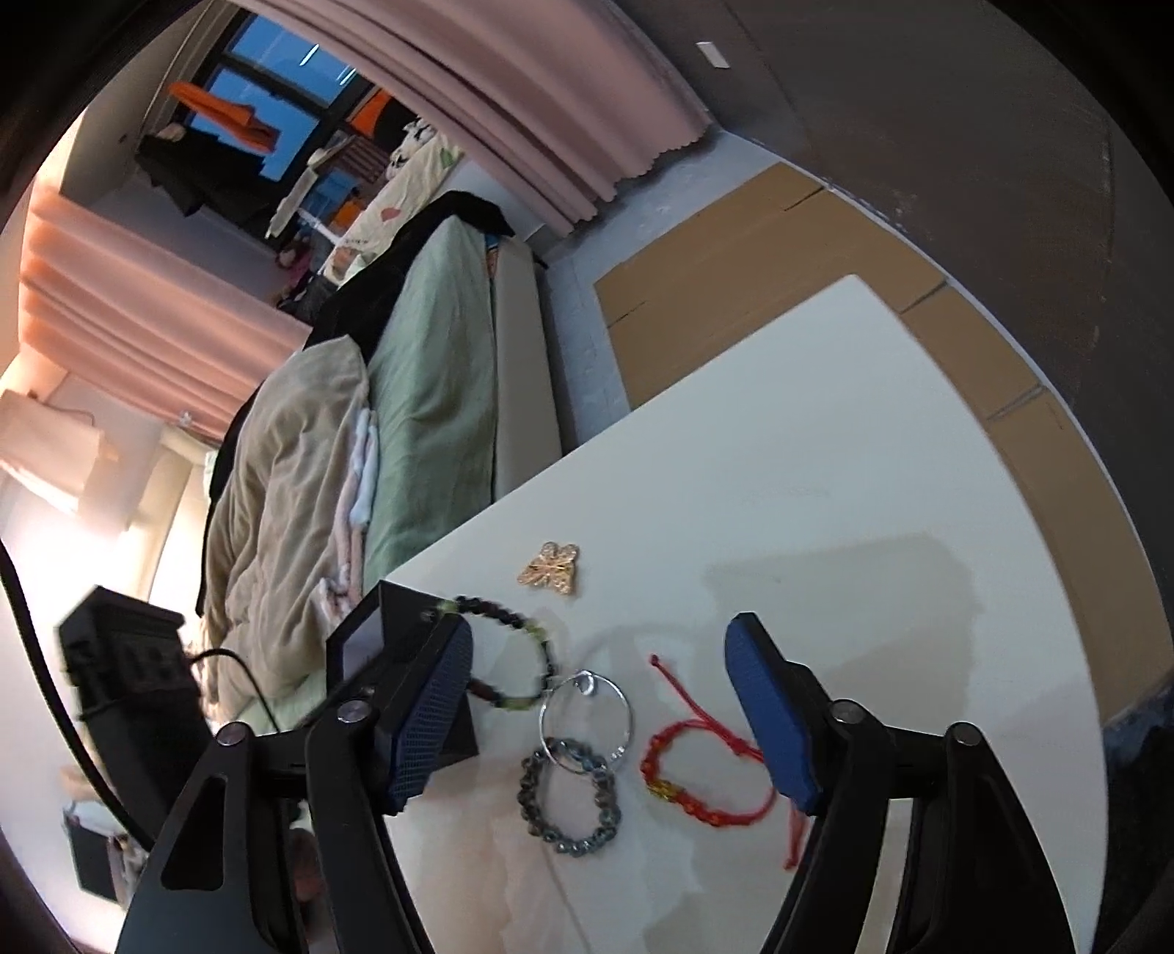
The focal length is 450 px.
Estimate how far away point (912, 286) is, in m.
0.568
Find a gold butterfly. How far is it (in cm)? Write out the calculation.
Pixel: (552, 569)
Edge pixels: (545, 588), (556, 543)
Size in the image = √((556 − 545)² + (588 − 543)²) = 46 px
Real size ≈ 2.7 cm
Distance from the camera = focal length × real size / size in the image = 450 × 2.7 / 46 = 26.4 cm
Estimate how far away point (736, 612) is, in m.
0.175
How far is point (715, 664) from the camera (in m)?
0.173
